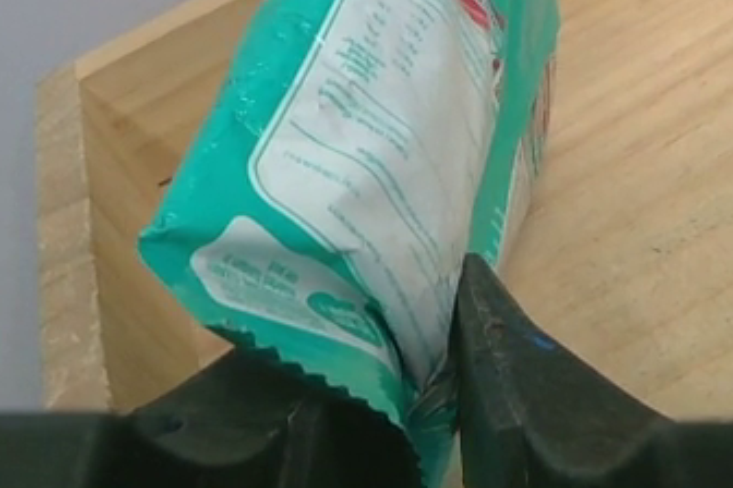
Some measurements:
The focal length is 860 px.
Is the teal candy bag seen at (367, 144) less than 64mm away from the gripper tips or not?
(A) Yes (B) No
A
